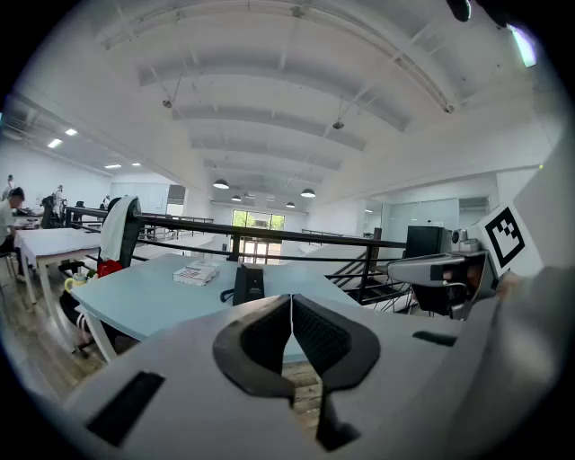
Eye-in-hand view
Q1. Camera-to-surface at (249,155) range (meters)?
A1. It's 4.46m away.

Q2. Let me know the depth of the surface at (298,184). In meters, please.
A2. I'd estimate 6.24m.

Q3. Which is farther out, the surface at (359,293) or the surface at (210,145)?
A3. The surface at (210,145), it's more distant.

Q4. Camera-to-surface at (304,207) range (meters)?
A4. It's roughly 6.76m from the lens.

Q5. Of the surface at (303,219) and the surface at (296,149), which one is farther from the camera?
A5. Probably the surface at (303,219).

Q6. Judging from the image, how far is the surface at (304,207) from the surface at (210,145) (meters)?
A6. The distance is about 4.83m.

